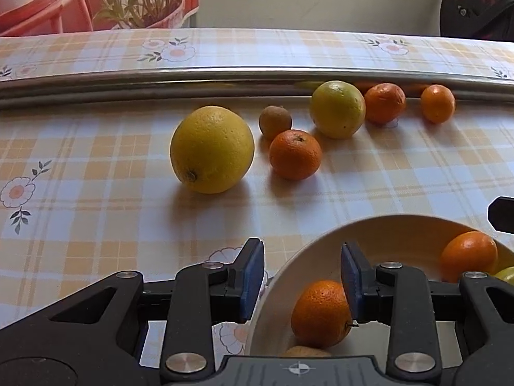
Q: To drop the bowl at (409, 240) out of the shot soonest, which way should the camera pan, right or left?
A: Left
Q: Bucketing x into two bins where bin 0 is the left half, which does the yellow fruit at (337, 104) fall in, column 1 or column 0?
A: Column 1
